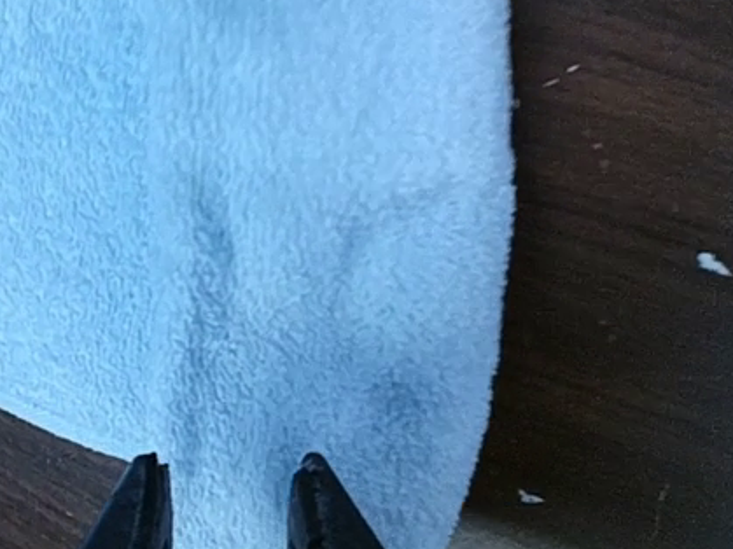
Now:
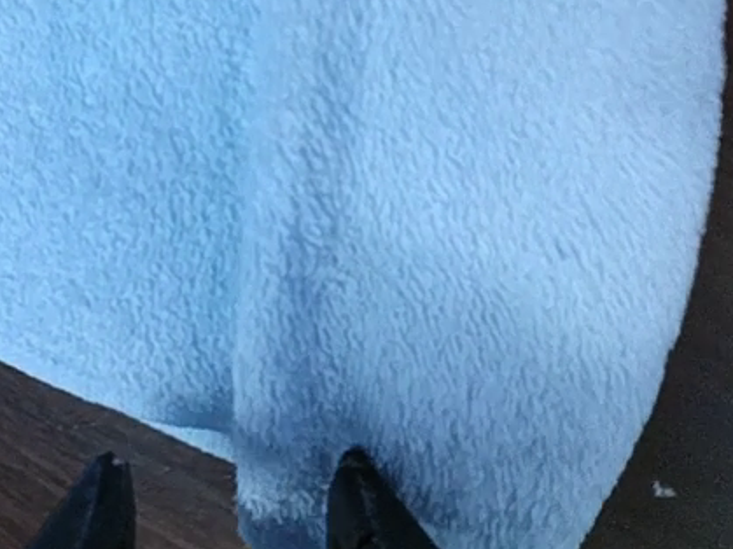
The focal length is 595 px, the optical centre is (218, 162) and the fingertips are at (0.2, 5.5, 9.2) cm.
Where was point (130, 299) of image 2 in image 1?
[84, 355]
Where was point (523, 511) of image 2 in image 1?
[395, 508]
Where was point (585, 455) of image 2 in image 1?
[428, 461]
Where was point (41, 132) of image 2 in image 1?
[17, 236]
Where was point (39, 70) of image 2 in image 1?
[13, 192]
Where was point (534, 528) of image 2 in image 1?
[407, 523]
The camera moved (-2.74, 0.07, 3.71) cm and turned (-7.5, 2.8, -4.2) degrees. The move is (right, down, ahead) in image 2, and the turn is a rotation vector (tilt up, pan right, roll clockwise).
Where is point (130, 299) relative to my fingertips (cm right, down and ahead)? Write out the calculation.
Match in image 1: (84, 355)
Lens distortion: too large to triangulate
Depth by eye ≈ 10.2 cm
Right of the camera = (x − centre x) × depth ÷ focal length = (130 − 218) × 10.2 ÷ 595 = -1.5 cm
Down from the camera = (y − centre y) × depth ÷ focal length = (299 − 162) × 10.2 ÷ 595 = 2.3 cm
From the fingertips = (right, down, depth) − fingertips = (-1.5, 2.3, 10.2) − (0.2, 5.5, 9.2) = (-1.7, -3.2, 1.0) cm
Is that point where the fingertips would close? no
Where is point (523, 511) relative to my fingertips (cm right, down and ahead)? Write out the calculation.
Match in image 1: (395, 508)
Lens distortion: too large to triangulate
Depth by eye ≈ 7.7 cm
Right of the camera ≈ 5.0 cm
Down from the camera ≈ 5.7 cm
From the fingertips = (right, down, depth) − fingertips = (5.0, 5.7, 7.7) − (0.2, 5.5, 9.2) = (4.8, 0.2, -1.5) cm
Is that point where the fingertips would close? maybe
